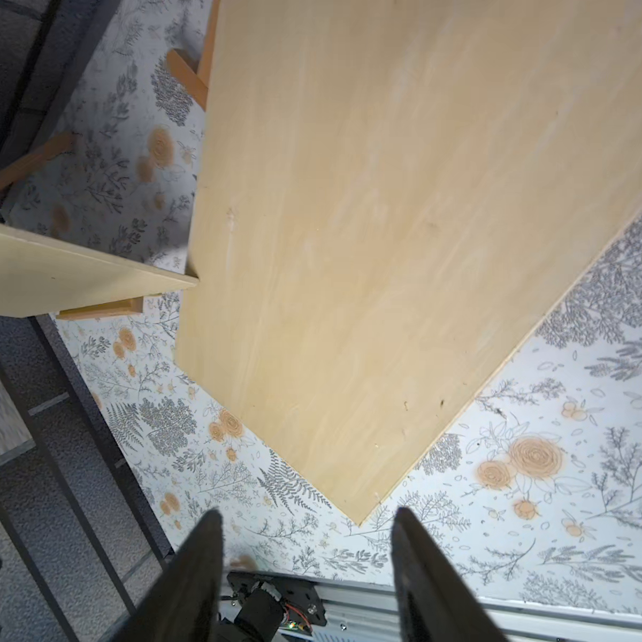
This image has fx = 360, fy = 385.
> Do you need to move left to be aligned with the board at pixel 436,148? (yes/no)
no
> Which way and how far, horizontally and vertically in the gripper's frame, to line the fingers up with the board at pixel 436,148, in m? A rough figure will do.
0.07 metres right, 0.08 metres up
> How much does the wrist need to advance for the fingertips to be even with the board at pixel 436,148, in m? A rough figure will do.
0.17 metres
